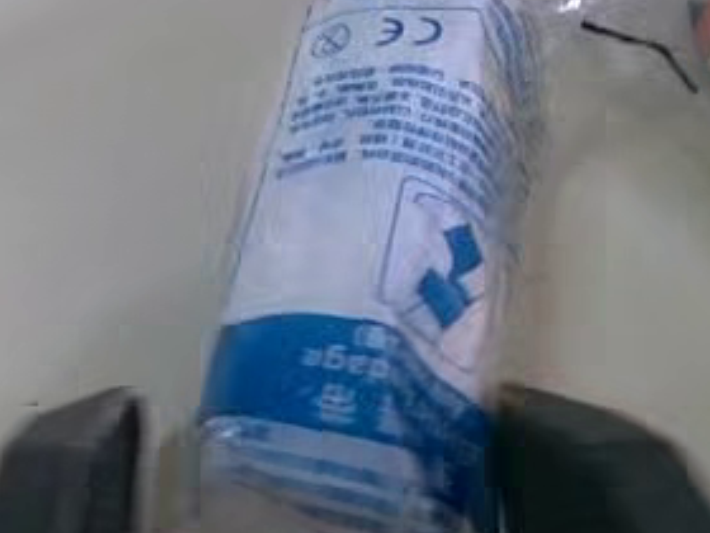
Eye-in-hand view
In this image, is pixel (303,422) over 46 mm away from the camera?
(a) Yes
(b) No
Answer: (a)
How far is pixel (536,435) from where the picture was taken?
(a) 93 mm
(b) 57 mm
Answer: (a)
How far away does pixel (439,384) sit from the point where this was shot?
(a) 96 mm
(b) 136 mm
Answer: (a)
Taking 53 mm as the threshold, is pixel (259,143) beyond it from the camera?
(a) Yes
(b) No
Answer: (a)
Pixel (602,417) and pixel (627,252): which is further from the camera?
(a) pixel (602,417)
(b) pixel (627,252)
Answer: (b)
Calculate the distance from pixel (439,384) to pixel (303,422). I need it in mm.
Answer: 14 mm
